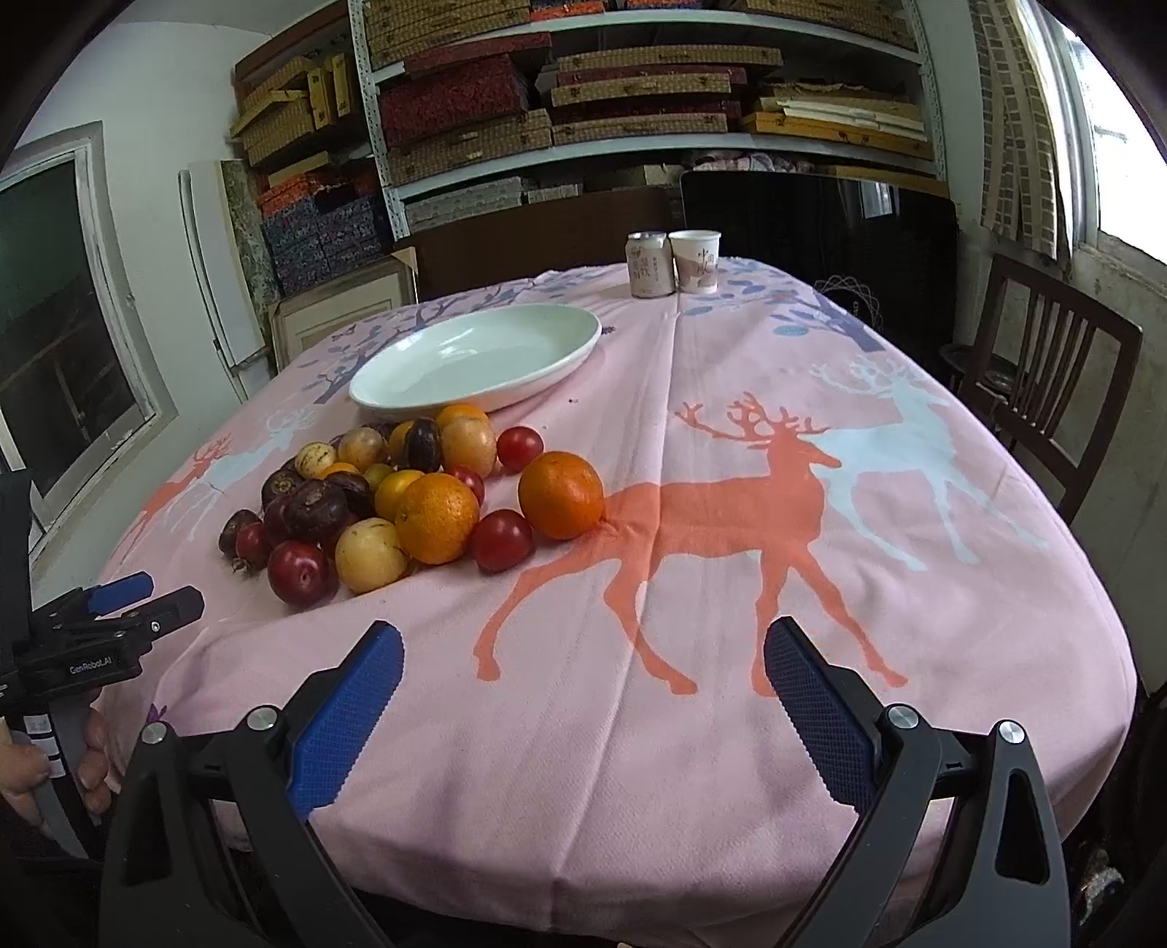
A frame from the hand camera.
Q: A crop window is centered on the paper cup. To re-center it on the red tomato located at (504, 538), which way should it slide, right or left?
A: left
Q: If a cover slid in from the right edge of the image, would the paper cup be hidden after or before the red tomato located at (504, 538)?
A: before
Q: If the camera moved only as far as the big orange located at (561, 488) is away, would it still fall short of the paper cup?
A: yes
